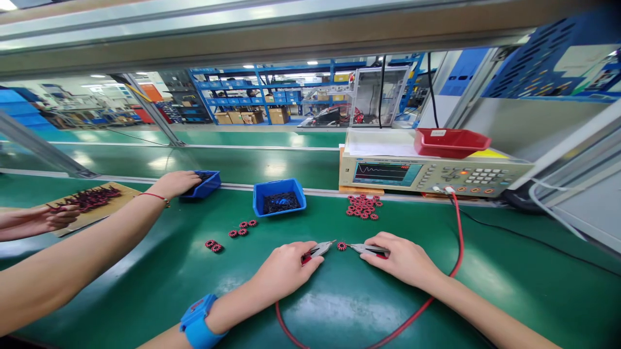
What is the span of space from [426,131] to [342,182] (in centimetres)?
29.7

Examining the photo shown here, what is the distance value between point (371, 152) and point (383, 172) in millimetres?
77

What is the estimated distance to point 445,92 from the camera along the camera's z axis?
0.77m

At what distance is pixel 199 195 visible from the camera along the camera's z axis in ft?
1.44

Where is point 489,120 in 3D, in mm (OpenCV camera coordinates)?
(609, -265, 526)

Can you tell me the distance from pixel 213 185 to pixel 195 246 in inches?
9.85

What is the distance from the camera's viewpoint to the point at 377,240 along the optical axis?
27.6cm

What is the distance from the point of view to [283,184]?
449 millimetres

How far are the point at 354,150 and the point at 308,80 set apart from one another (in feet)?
23.05

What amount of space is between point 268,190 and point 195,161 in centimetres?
96.7

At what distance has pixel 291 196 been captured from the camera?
1.494 feet

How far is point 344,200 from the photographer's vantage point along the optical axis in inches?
17.19

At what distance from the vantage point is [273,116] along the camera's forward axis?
13.899ft

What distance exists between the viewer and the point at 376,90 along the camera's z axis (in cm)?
143.2

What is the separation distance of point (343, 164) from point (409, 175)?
173 mm

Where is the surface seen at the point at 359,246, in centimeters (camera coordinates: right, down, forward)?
(8.9, 17.7, 29.6)

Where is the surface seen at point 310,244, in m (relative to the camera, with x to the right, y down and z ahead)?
(-0.005, 0.156, 0.268)

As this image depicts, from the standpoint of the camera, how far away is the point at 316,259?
25.7 centimetres
